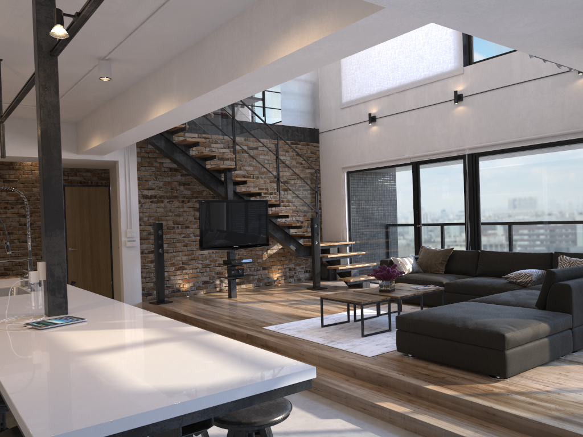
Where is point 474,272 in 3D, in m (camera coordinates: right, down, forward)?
(2.42, 0.62, 6.68)

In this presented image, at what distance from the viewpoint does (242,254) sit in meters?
8.84

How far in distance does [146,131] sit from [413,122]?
4371mm

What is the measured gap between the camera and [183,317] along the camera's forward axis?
21.6ft

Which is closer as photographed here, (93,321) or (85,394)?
(85,394)

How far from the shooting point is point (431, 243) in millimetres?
7960

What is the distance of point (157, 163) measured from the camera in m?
7.93

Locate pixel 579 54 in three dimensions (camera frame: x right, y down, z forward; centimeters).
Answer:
(162, -96, 283)

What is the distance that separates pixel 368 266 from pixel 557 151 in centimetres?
358

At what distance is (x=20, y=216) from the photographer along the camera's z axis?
8344 millimetres

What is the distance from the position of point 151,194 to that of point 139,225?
53 centimetres

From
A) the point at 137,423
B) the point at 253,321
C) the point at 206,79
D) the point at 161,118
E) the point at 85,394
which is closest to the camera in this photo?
the point at 137,423

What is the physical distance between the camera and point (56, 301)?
107 inches

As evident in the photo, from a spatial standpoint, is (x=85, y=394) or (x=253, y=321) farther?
(x=253, y=321)

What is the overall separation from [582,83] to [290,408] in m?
5.81

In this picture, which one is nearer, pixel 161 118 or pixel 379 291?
pixel 161 118

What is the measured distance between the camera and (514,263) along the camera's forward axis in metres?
6.23

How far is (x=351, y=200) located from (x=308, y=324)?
4149mm

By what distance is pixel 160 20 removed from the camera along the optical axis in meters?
3.68

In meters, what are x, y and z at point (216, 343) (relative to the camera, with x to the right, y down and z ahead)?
(-0.30, 0.46, 1.99)

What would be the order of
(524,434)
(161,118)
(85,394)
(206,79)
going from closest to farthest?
(85,394) < (524,434) < (206,79) < (161,118)

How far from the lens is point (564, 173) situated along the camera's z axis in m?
6.31

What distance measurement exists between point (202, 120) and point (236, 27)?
3802 millimetres
